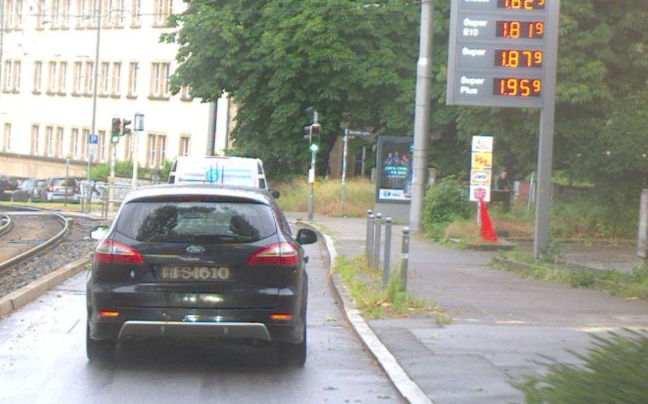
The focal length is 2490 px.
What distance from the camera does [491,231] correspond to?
52.9 meters

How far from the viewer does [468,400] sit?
56.1ft

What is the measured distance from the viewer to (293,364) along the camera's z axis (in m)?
19.8

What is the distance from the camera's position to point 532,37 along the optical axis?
43359mm

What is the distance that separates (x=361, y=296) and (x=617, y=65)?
26.8m

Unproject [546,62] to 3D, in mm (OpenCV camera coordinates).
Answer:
(3850, -2414, 43376)

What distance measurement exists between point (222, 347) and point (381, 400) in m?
2.29

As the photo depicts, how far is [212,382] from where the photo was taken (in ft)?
59.7

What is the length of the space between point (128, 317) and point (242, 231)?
3.60 feet

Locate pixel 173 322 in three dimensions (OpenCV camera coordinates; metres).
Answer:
(-1.15, 0.92, 19.11)

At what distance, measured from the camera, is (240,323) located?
19180mm

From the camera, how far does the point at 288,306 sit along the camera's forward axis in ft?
63.0

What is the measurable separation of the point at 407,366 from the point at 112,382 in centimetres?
304

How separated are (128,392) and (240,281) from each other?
210cm

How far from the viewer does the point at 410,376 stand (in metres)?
19.2

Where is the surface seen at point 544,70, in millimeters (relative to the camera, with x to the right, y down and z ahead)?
(3815, -2263, 43324)

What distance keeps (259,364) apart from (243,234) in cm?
110

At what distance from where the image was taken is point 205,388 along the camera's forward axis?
19.1m
